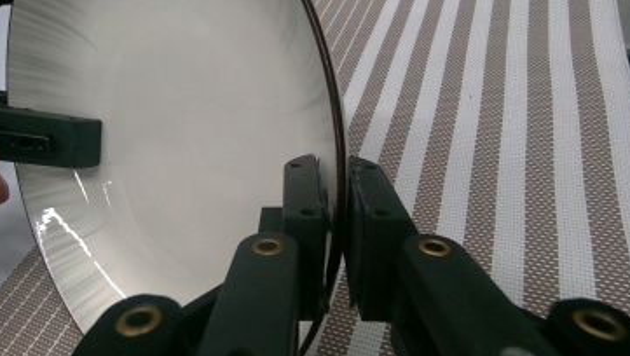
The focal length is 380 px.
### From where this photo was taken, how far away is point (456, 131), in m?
~0.199 meters

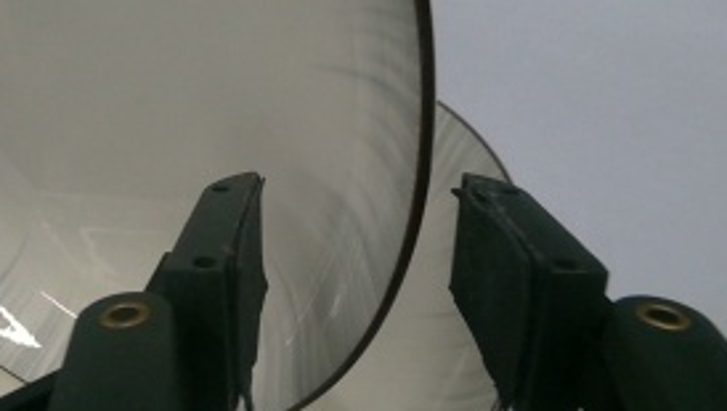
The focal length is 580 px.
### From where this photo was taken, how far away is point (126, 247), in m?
~0.154 meters

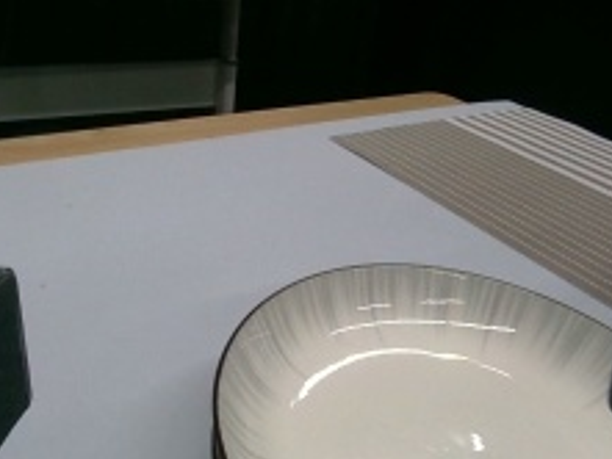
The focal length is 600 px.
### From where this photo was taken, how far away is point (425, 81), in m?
~1.307 meters

